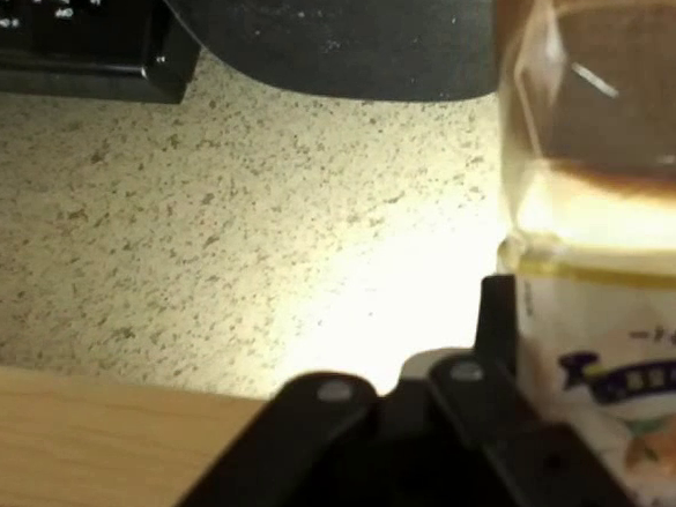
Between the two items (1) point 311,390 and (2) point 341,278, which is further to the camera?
(2) point 341,278

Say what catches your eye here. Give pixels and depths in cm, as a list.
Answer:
- bottle [662, 96]: 12.8 cm

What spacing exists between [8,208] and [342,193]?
0.919 feet

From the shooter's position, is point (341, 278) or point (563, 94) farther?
point (341, 278)

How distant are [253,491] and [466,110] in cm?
60.1

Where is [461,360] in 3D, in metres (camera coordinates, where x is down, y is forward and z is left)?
(0.016, 0.126, -0.019)

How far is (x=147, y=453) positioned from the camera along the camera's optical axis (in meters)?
0.333

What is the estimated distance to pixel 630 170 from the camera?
0.429 ft

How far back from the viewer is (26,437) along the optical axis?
348mm

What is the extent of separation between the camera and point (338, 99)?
0.710 meters

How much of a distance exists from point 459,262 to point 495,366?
510mm

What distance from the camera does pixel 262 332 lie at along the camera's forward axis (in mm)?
650

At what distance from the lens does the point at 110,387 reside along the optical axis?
34.8 cm

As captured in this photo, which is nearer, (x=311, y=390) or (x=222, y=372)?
(x=311, y=390)

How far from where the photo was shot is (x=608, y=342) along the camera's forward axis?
128 mm

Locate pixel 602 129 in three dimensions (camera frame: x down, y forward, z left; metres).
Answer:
(-0.020, 0.132, -0.043)

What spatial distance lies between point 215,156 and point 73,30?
13.9 cm

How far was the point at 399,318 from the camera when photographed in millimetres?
627
